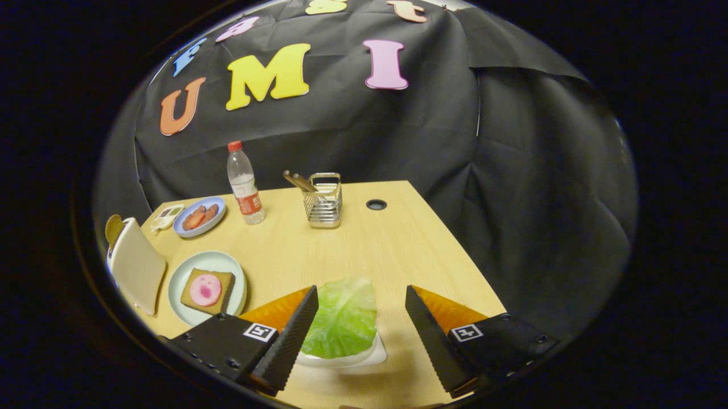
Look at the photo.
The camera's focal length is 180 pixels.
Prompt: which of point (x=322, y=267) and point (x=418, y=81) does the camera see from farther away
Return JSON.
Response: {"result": "point (x=418, y=81)"}

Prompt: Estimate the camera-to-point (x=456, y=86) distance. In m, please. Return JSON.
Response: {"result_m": 0.527}

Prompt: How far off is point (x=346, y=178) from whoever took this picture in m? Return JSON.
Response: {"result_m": 0.752}

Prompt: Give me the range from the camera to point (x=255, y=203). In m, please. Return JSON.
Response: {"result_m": 0.399}

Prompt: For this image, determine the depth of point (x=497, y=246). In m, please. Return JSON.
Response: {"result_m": 0.614}

